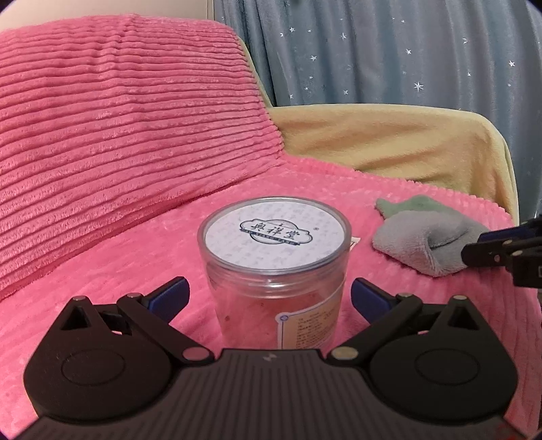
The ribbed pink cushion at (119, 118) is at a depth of 307 millimeters.
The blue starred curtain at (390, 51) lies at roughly 542 millimeters from the camera.
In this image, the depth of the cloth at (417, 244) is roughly 194 millimeters.
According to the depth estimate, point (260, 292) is 106 millimeters from the camera.
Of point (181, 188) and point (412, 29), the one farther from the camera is point (412, 29).
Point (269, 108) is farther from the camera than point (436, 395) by 570 millimeters.
